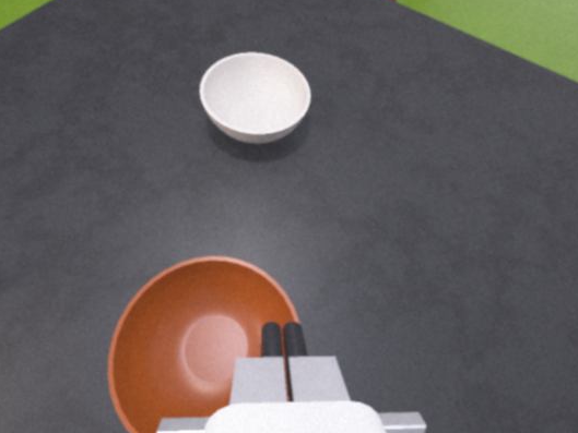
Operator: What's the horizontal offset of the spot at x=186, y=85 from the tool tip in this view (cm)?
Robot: left: 10.4 cm
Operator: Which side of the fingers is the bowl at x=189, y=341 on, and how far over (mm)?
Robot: left: 72 mm
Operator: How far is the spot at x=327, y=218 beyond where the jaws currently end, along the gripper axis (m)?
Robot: 0.140 m
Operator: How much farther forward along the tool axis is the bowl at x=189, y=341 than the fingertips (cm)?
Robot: 6.1 cm
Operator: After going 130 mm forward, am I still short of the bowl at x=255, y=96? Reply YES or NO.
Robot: YES
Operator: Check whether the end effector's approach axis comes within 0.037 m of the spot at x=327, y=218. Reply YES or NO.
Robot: NO
